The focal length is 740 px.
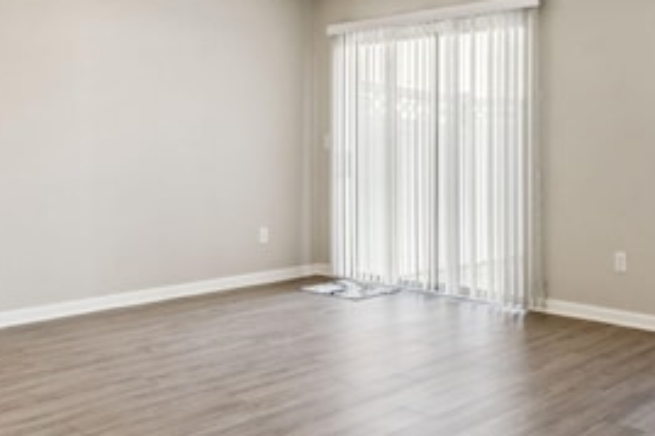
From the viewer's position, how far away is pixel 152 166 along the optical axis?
6230mm

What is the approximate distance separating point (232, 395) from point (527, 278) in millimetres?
2410

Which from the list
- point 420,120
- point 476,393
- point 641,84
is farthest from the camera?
point 420,120

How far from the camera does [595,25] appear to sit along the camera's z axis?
4780mm

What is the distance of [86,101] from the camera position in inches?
231

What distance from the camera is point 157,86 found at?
6190 millimetres

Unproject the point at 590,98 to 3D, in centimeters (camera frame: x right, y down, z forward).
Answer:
(183, -83, 484)

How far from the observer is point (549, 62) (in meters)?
5.09

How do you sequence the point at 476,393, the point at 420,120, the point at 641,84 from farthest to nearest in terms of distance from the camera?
the point at 420,120 → the point at 641,84 → the point at 476,393

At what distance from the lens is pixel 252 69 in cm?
671

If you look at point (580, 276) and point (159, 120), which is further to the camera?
point (159, 120)

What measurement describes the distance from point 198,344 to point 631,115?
10.3ft

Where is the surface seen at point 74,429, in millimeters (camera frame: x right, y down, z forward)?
(-1046, 895, 3549)

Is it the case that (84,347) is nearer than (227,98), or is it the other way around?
(84,347)

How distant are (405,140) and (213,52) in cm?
180

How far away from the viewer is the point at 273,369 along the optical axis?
4.25m

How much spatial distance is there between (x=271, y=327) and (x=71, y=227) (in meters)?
1.75

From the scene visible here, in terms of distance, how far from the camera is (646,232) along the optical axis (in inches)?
181

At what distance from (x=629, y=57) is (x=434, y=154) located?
72.8 inches

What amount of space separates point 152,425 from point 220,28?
3.90 meters

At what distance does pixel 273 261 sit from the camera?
703 centimetres

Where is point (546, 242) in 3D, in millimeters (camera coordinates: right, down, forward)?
(1604, 180, 5211)

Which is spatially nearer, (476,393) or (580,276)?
(476,393)
